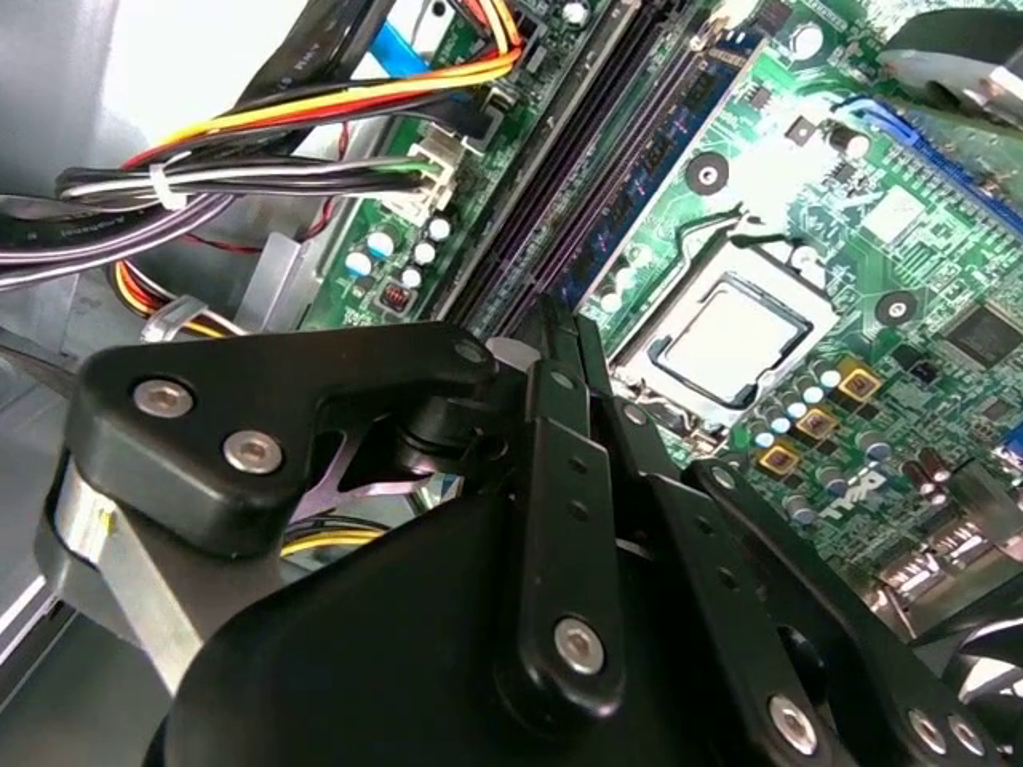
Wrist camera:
Could you tell me the width of the square silver processor located at x=740, y=318? Measure in cm.
My estimate is 5.5 cm.

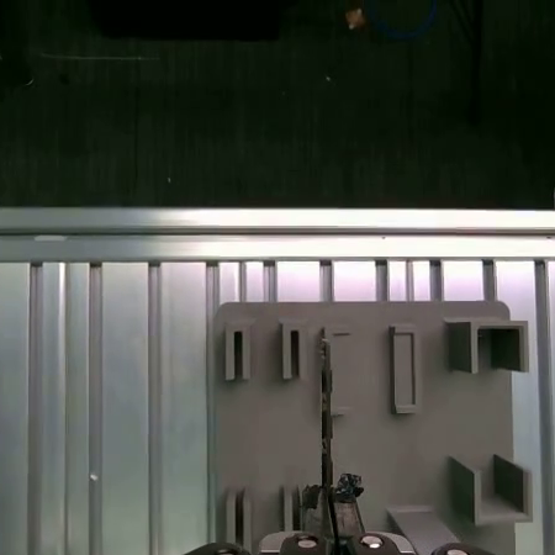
Could you tell me the width of the grey holder block located at x=493, y=498? Measure in cm.
My estimate is 5.1 cm.

